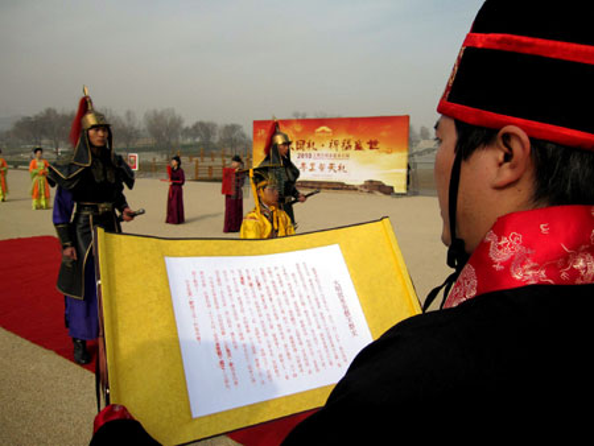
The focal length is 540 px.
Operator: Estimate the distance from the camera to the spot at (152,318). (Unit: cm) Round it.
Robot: 212
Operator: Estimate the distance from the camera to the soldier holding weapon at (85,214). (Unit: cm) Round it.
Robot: 446
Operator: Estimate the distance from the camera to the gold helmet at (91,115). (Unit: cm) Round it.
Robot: 446
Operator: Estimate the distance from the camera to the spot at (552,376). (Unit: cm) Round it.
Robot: 165
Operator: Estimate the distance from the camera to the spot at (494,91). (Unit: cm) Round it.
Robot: 187
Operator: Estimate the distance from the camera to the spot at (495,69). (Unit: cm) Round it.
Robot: 187
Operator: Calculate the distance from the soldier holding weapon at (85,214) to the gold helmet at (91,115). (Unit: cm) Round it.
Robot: 82
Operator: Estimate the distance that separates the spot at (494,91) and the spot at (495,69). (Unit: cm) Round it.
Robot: 8
